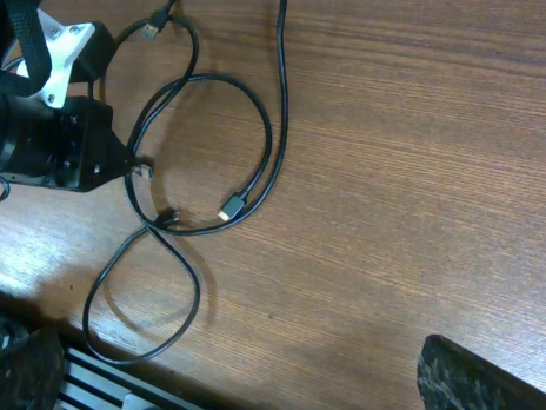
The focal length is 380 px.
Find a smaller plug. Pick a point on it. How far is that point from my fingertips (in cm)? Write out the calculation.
Where the fingertips would meet: pixel (242, 351), depth ≈ 9.5 cm
Smaller plug: pixel (232, 206), depth ≈ 35.2 cm
Ahead = object depth − fingertip depth = 35.2 − 9.5 = 25.7 cm
Right of the fingertips ≈ -1.0 cm
Down from the fingertips ≈ -3.9 cm
Straight-line distance = √(ahead² + right² + down²) = √(25.7² + (-1.0)² + (-3.9)²) = 26.0 cm
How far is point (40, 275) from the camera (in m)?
0.429
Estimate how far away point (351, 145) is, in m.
0.326
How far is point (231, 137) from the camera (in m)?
0.364
